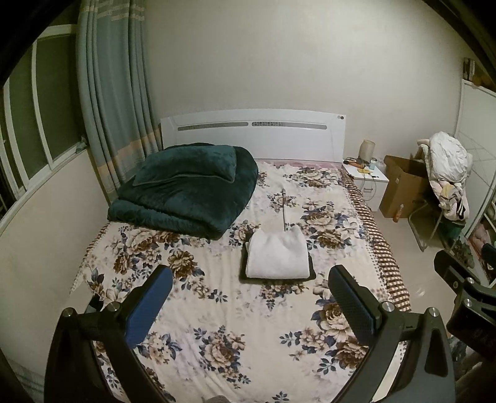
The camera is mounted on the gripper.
0.18 m of clearance, enough for the folded white garment at x=277, y=256?
=> No
Say how far the folded white garment at x=277, y=256 is from the folded dark garment at x=312, y=273. Reply in plain English.
=> Looks like 0.175 m.
Depth check: which is nearer the camera, the floral bed sheet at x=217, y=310 or the folded dark garment at x=312, y=273? Reply in plain English.
=> It looks like the floral bed sheet is nearer.
